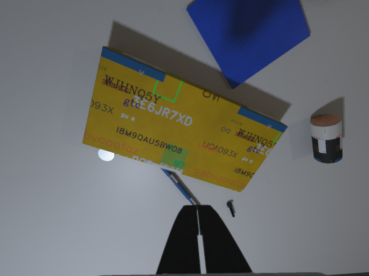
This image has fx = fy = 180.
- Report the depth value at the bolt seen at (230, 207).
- around 30.4 centimeters
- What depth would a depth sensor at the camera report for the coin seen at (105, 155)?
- around 25.6 centimeters
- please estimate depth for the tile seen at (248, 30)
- around 19.9 centimeters
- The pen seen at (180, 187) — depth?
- around 28.1 centimeters
